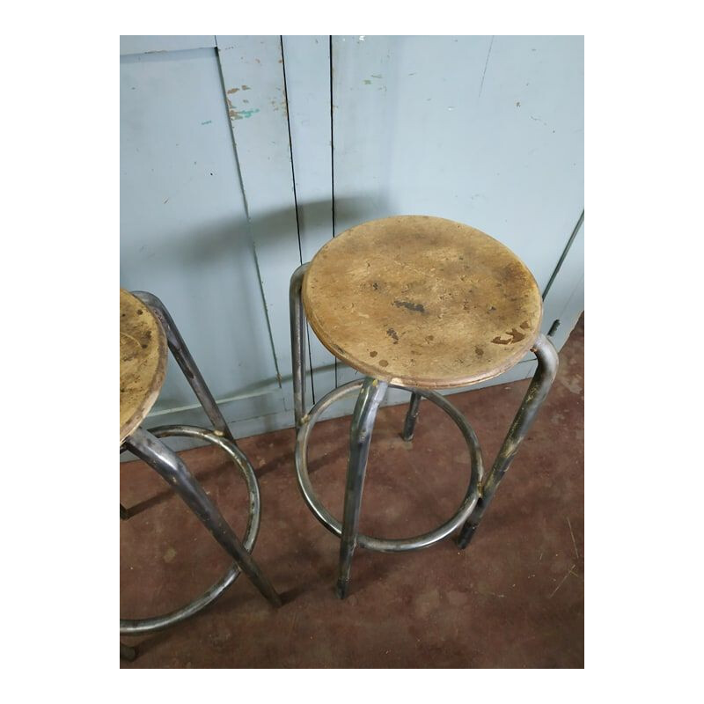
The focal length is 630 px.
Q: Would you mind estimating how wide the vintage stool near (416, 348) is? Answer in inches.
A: 14.6
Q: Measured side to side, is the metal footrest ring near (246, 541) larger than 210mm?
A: Yes
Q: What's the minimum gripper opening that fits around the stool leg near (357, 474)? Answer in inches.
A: 0.9
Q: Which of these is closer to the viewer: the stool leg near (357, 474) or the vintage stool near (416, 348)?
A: vintage stool
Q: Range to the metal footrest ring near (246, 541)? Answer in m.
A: 1.183
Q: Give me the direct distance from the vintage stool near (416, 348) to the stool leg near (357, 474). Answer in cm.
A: 24.2
